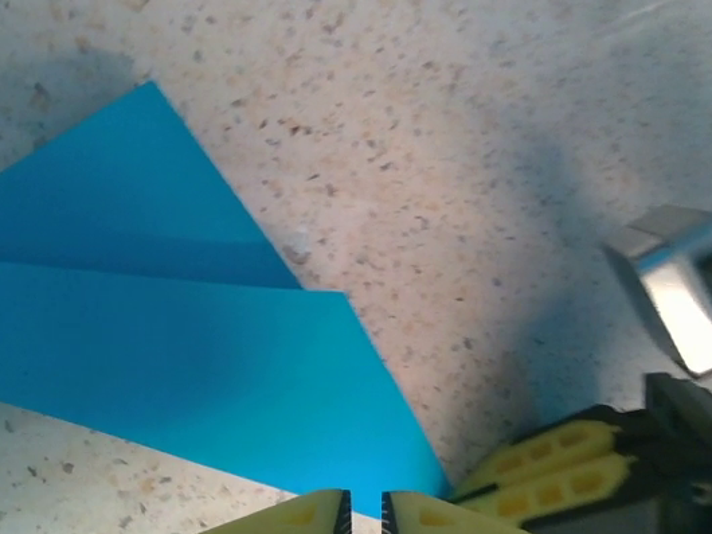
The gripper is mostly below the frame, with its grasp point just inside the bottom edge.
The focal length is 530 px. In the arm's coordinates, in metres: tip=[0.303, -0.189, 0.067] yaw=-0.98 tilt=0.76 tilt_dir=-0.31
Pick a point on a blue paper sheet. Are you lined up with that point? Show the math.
Blue paper sheet: pixel (242, 373)
Where the gripper would land if lowered vertically: (249, 450)
Offset right in the image ≈ -0.003 m
Offset up in the image ≈ 0.020 m
Image right, in the arm's axes = (cos(yaw), sin(yaw)) = (cos(-0.98), sin(-0.98)) = (0.557, -0.830)
Image up, in the arm's axes = (-sin(yaw), cos(yaw)) = (0.830, 0.557)
Move = offset right × image right + offset up × image up = -0.003 × (0.557, -0.830) + 0.020 × (0.830, 0.557) = (0.015, 0.014) m
Target = tip + move = (0.303, -0.189) + (0.015, 0.014) = (0.318, -0.175) m
Distance to move = √(0.015² + 0.014²) = 0.021 m
Lined up (within 0.02 m)? 0.021 ≥ 0.02, so no
